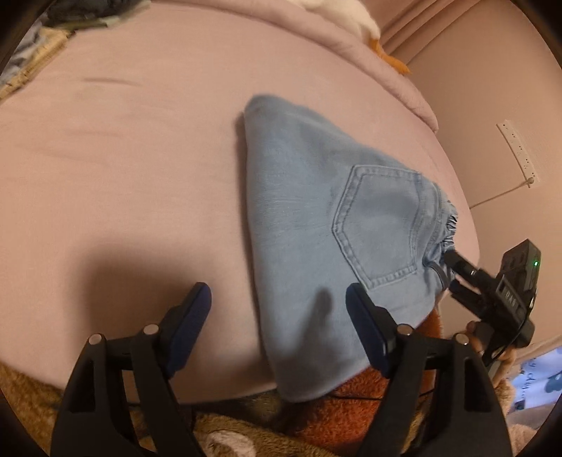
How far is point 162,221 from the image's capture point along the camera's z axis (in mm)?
115

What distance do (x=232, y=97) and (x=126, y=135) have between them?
0.11 m

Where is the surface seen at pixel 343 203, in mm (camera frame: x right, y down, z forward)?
(44, -19, 149)

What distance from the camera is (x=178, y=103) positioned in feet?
0.49

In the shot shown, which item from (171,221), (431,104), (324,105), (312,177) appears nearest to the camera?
(171,221)

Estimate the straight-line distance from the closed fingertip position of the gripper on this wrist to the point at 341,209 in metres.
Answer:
0.07

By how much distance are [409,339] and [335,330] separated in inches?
2.55

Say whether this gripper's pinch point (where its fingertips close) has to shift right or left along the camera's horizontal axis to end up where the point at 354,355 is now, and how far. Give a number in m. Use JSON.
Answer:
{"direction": "right", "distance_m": 0.048}

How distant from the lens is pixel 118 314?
8.4 cm

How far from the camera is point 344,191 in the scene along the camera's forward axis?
0.15 metres

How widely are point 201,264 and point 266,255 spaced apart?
3.8cm

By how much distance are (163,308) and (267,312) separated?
0.06m

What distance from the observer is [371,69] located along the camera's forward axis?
0.51m

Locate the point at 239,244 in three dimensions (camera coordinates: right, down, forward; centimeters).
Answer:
(-2.7, 0.9, 13.5)

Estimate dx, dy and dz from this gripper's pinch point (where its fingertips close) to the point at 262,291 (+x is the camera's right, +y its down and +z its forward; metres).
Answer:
(-0.011, 0.000, -0.011)

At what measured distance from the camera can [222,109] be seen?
172mm

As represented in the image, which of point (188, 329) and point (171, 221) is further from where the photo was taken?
point (171, 221)

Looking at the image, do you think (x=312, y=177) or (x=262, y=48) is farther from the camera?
(x=262, y=48)

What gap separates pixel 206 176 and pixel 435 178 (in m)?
0.55

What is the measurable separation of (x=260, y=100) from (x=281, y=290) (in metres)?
0.13

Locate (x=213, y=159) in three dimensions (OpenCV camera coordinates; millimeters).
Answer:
(-51, -52, 148)

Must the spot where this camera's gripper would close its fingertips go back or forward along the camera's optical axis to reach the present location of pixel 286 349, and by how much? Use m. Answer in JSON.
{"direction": "back", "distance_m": 0.023}

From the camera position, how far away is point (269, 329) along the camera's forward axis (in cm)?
11.2

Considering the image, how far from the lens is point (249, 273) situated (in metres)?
0.13

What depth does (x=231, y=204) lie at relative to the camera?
14.2 centimetres

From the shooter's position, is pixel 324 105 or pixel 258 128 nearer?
pixel 258 128

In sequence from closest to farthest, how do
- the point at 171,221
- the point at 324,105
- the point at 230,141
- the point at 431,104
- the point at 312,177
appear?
the point at 171,221
the point at 312,177
the point at 230,141
the point at 324,105
the point at 431,104
